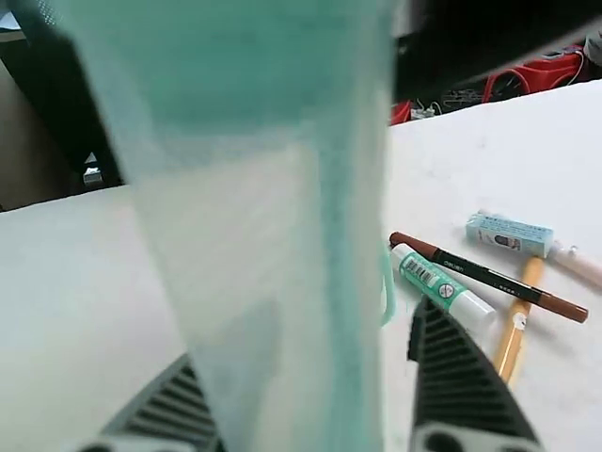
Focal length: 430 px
Operator: I'm curious how wide the blue eraser near (508, 234) is. [cm] Format: JSON
Robot: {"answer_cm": 1.9}
Operator: How far is the yellow pencil near (516, 325) located from the blue eraser near (508, 234) in cm? Format: JSON
Robot: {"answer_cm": 7.2}
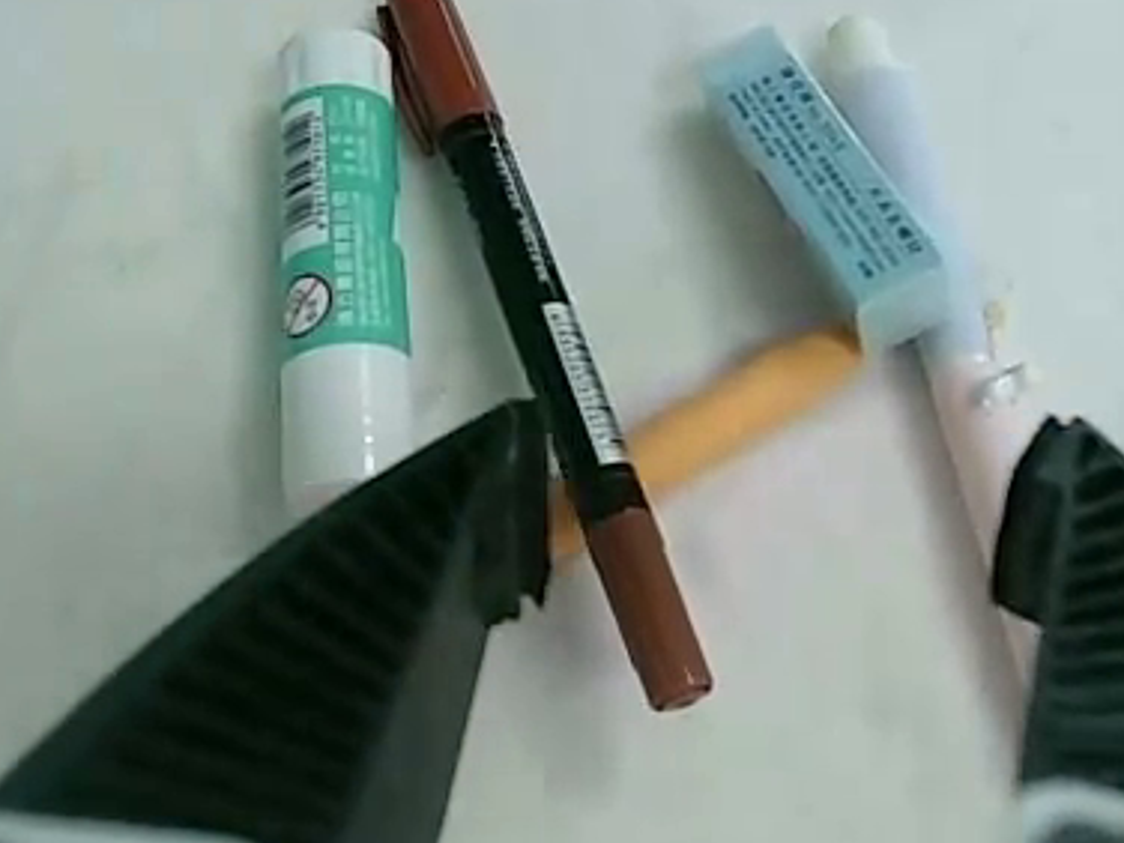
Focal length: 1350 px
Operator: I'm curious how wide the pale blue eraser near (826, 183) is. [cm] Format: JSON
Robot: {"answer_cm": 1.5}
Operator: How far is the brown pen near (533, 318) located from the white stick near (907, 153) in cm? Format: JSON
Robot: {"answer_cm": 6.5}
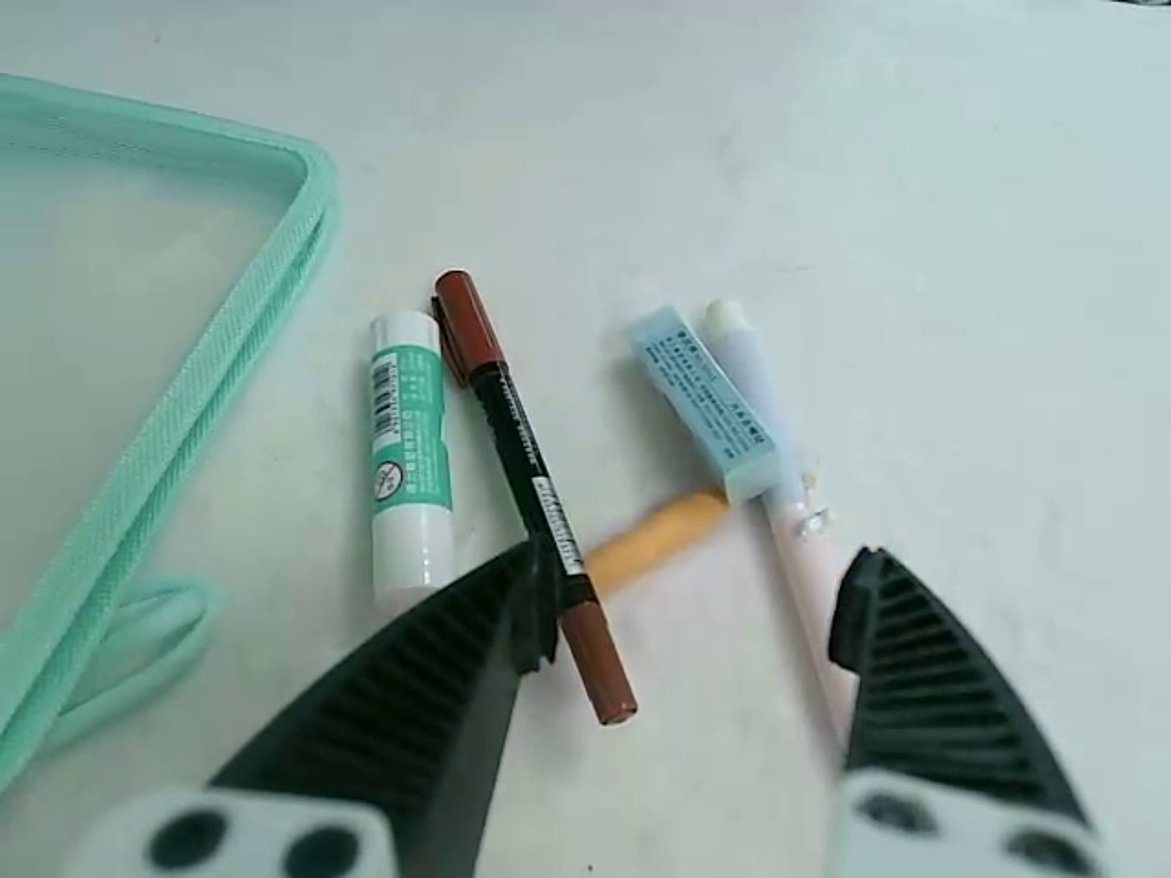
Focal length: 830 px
Operator: I'm curious how wide the yellow pencil near (659, 535) is. [cm] Format: JSON
Robot: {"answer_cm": 1.2}
Operator: How far is the blue eraser near (705, 401) located from the brown pen near (533, 483) in cm? Format: JSON
Robot: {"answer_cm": 4.6}
